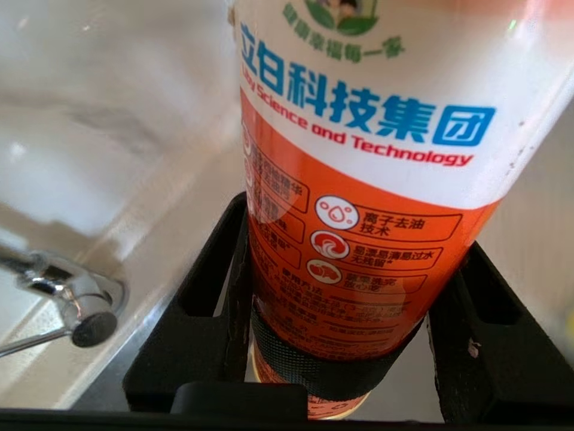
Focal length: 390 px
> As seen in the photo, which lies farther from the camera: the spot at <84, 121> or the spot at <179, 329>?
the spot at <84, 121>
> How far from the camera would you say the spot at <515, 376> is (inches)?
~3 inches
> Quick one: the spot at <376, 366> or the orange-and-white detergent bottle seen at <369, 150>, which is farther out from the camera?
the spot at <376, 366>
